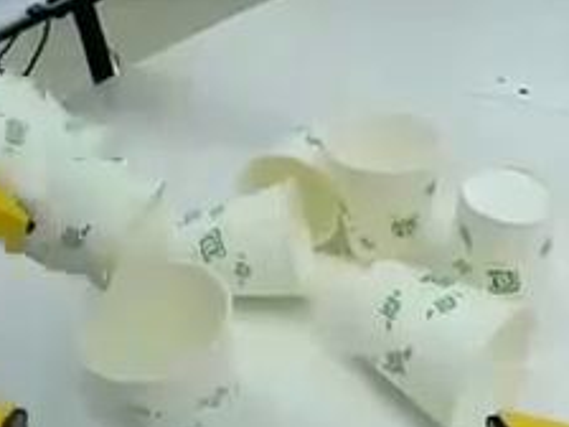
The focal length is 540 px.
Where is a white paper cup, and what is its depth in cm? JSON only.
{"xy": [295, 161], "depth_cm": 35.0}
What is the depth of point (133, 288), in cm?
24.3
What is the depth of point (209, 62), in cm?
73.1
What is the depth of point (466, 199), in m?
0.265
